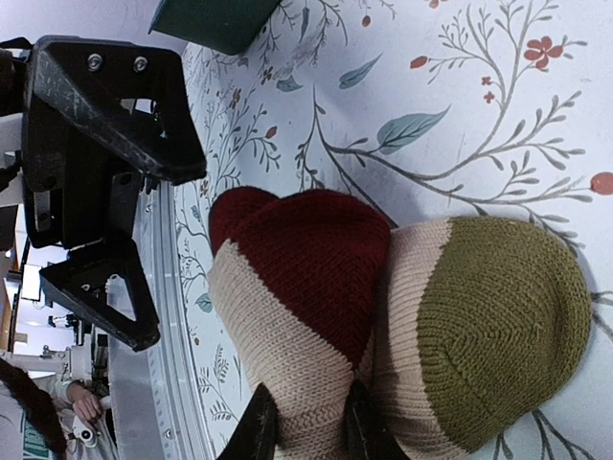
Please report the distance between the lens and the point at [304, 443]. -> 72 mm.
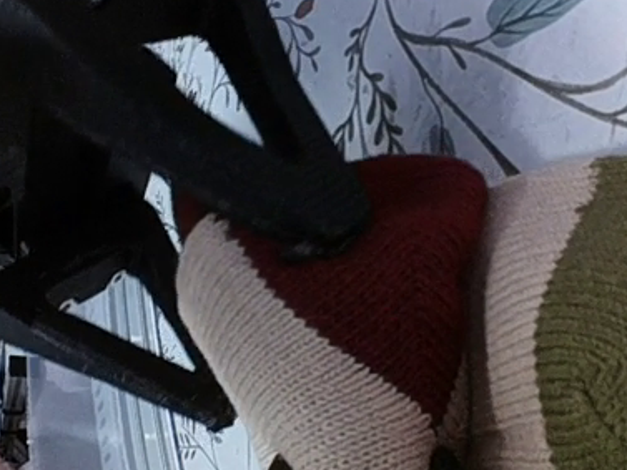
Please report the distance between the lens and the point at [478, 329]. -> 89 mm.
